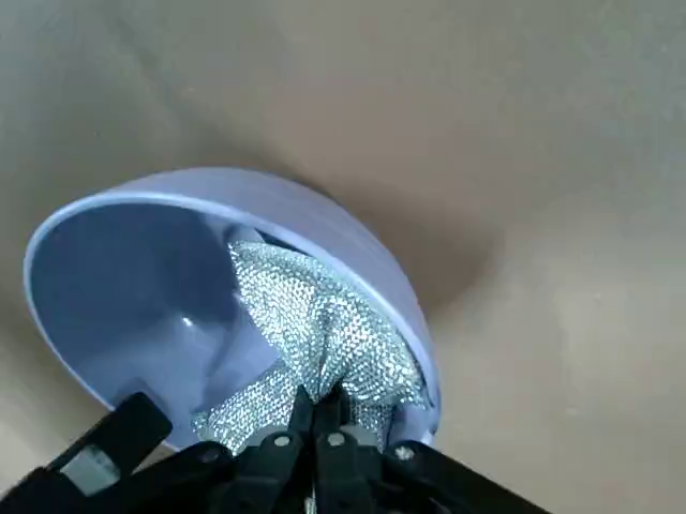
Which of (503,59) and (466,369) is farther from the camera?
(466,369)

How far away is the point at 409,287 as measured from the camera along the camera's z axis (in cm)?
13.9

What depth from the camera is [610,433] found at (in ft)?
0.588

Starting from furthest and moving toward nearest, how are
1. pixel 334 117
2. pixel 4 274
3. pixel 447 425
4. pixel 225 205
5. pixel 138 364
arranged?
pixel 4 274 → pixel 447 425 → pixel 138 364 → pixel 334 117 → pixel 225 205

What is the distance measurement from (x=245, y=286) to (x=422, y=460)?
0.079m

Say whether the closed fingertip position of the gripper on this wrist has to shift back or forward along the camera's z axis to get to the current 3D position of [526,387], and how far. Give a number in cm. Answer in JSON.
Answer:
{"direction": "forward", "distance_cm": 2.1}

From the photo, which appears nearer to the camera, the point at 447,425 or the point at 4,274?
the point at 447,425

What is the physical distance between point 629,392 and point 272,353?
0.147 meters

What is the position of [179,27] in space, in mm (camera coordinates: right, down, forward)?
(-52, -74, 131)

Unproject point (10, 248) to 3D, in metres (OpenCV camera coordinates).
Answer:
(-0.176, -0.005, 0.217)

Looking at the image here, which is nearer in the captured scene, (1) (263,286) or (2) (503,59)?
(2) (503,59)

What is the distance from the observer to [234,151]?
150mm

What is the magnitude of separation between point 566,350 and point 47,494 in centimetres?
18.8

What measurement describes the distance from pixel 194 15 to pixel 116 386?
0.141m

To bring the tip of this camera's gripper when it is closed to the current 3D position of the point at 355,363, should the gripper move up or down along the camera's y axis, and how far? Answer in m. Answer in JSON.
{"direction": "up", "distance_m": 0.021}

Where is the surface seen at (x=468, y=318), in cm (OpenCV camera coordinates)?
(4.9, 2.4, 16.5)

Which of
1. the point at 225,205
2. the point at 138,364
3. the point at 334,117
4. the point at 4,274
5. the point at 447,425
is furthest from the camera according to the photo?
the point at 4,274

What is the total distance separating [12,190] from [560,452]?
285mm

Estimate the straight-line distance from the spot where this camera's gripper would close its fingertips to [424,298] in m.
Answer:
0.057

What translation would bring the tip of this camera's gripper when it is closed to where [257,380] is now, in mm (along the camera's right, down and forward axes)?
(-25, -7, 6)

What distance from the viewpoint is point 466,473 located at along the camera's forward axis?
0.093 m

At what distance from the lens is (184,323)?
0.184m

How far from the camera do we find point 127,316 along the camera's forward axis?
16.8 cm

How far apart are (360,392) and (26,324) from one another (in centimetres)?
23.3

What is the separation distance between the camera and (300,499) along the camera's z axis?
0.359 feet

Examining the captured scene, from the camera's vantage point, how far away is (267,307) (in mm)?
141

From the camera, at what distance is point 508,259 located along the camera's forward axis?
146 mm
